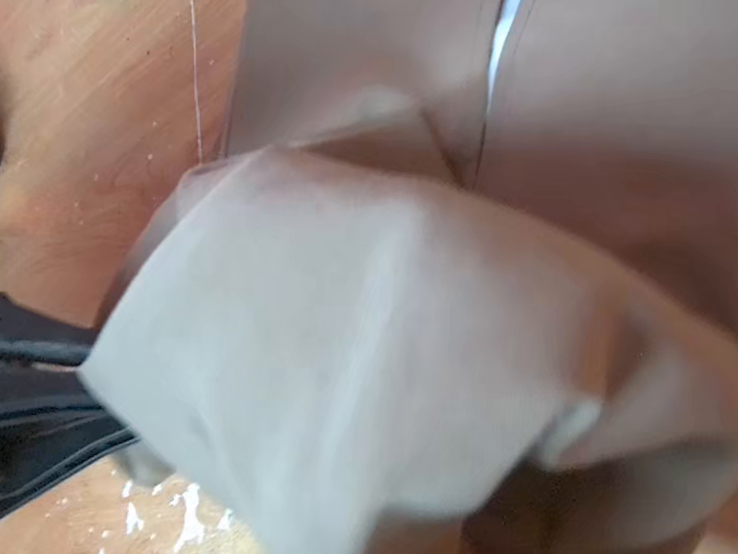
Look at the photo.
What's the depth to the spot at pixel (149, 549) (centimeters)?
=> 30.7 centimeters
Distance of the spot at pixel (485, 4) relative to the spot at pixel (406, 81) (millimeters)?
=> 38 millimeters
